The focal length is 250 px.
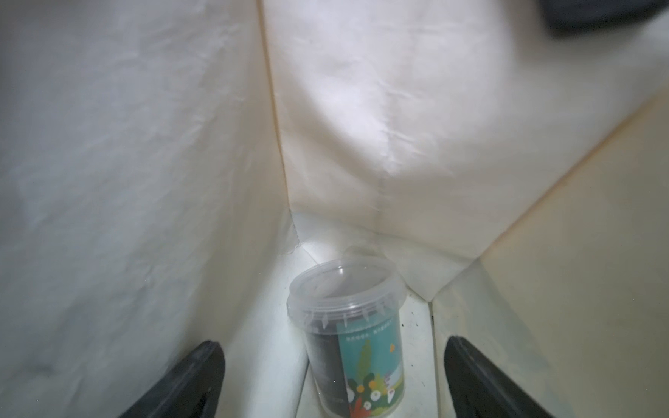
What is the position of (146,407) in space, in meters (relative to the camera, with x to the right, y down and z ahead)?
(-0.046, 0.046, 0.063)

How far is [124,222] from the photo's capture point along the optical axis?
6.8cm

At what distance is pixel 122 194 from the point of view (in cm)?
6.6

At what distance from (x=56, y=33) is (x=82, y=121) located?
0.015 metres

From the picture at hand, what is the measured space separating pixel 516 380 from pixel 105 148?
0.186 meters

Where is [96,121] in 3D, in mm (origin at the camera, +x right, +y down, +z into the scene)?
(-53, -18, 56)

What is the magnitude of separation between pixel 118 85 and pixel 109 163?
0.017 metres

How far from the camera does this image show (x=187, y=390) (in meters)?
0.072

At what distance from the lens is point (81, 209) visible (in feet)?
0.191

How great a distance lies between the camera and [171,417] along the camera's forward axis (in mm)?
66

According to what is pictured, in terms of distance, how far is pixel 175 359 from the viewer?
0.299 ft

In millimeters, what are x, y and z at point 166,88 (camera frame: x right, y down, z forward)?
(-46, -31, 68)

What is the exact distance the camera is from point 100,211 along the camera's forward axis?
0.062 metres

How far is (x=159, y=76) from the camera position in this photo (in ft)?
0.217

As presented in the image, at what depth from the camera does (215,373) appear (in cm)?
9.0

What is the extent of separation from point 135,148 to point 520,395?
117 millimetres

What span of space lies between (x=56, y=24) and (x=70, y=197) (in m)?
0.032
